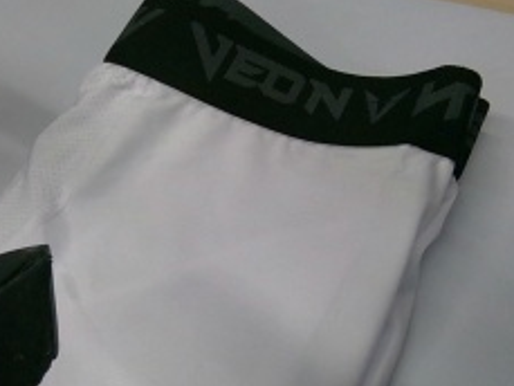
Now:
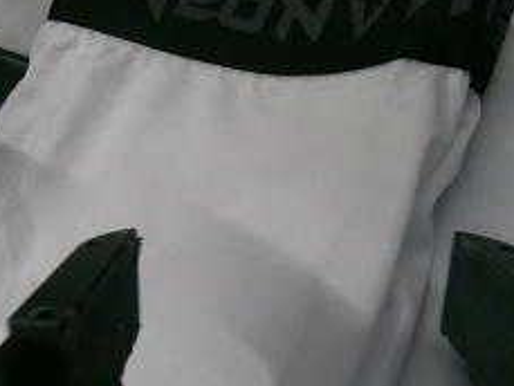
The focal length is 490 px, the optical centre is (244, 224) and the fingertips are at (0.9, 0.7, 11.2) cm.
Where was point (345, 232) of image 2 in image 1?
[352, 270]
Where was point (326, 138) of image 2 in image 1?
[341, 194]
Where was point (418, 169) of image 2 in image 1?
[416, 226]
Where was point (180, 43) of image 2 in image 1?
[227, 101]
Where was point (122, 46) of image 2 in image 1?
[175, 95]
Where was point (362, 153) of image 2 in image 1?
[371, 210]
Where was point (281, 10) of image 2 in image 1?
[311, 90]
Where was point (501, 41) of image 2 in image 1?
[473, 142]
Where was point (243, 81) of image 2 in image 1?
[276, 140]
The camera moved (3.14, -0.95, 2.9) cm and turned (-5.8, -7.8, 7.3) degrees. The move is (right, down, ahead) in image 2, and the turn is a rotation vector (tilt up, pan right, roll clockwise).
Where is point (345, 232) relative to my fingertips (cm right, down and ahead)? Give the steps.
Same point in image 1: (352, 270)
Lens distortion: small
Corrected for the turn = (352, 270) rotated by (5.8, 7.8, -7.3) degrees = (426, 202)
Disparity in x = 426 - 345 = 81 px
Pixels from centre = 426 - 244 = 182 px
Depth = (focal length × move right - pixels from centre × move ahead) / disparity = (490 × 3.14 - 182 × 2.9) / 81 = (1538.6 - 527.8) / 81 = 1010.8 / 81 = 12.5 cm
Right of the camera = (x - centre x) × depth / focal length = (345 - 244) × 12.5 / 490 = 2.6 cm
Down from the camera = (y - centre y) × depth / focal length = (232 - 224) × 12.5 / 490 = 0.2 cm
Offset = (right, down, depth) - fingertips = (2.6, 0.2, 12.5) - (0.9, 0.7, 11.2) = (1.7, -0.5, 1.3) cm
Would the fingertips close on that exact spot? maybe
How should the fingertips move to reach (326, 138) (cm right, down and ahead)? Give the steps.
Same point in image 1: (341, 194)
Lens distortion: small
Corrected for the turn = (341, 194) rotated by (5.8, 7.8, -7.3) degrees = (406, 125)
Disparity in x = 406 - 326 = 80 px
Pixels from centre = 406 - 244 = 162 px
Depth = (focal length × move right - pixels from centre × move ahead) / disparity = (490 × 3.14 - 162 × 2.9) / 80 = (1538.6 - 469.8) / 80 = 1068.8 / 80 = 13.4 cm
Right of the camera = (x - centre x) × depth / focal length = (326 - 244) × 13.4 / 490 = 2.2 cm
Down from the camera = (y - centre y) × depth / focal length = (138 - 224) × 13.4 / 490 = -2.4 cm
Offset = (right, down, depth) - fingertips = (2.2, -2.4, 13.4) - (0.9, 0.7, 11.2) = (1.3, -3.1, 2.2) cm
Would the fingertips close on that exact spot? no
